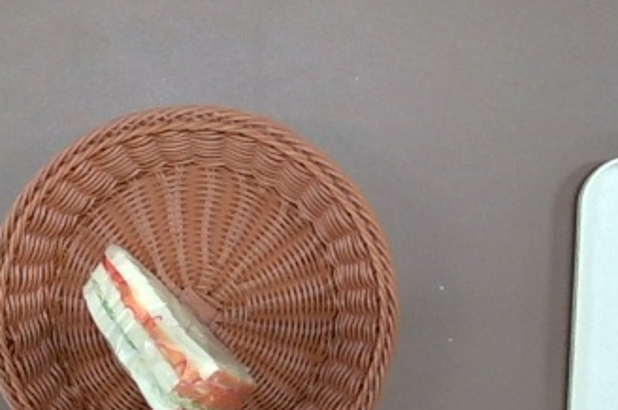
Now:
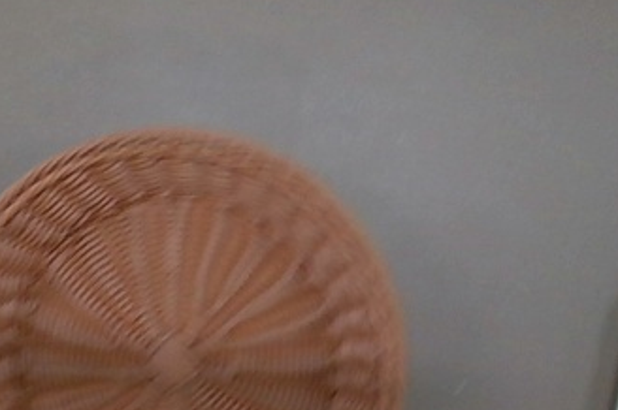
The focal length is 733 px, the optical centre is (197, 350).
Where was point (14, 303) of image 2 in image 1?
[43, 288]
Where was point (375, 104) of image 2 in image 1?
[328, 52]
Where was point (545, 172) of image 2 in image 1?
[483, 86]
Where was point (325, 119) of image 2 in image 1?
[287, 73]
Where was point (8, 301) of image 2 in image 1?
[38, 287]
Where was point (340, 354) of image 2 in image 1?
[338, 277]
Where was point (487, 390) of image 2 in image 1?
[465, 284]
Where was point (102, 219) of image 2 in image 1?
[107, 198]
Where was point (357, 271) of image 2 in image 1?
[342, 202]
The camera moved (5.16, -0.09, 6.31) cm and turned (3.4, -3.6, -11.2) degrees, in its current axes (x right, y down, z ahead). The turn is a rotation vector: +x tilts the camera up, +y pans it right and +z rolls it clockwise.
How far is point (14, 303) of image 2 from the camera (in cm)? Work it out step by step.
Same point in image 1: (43, 288)
Lens distortion: small
Without the rotation = (43, 288) rotated by (-3.4, 3.6, 11.2) degrees = (101, 308)
Disparity in x = 101 − 14 = 87 px
Pixels from centre = 101 − 197 = -96 px
Depth = (focal length × move right − pixels from centre × move ahead) / disparity = (733 × 5.16 − (-96) × 6.31) / 87 = (3782.28 − (-605.76)) / 87 = 4388.04 / 87 = 50.4 cm
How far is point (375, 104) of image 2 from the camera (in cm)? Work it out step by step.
Same point in image 1: (328, 52)
Lens distortion: small
Without the rotation = (328, 52) rotated by (-3.4, 3.6, 11.2) degrees = (424, 132)
Disparity in x = 424 − 375 = 49 px
Pixels from centre = 424 − 197 = 227 px
Depth = (focal length × move right − pixels from centre × move ahead) / disparity = (733 × 5.16 − 227 × 6.31) / 49 = (3782.28 − 1432.37) / 49 = 2349.91 / 49 = 48.0 cm
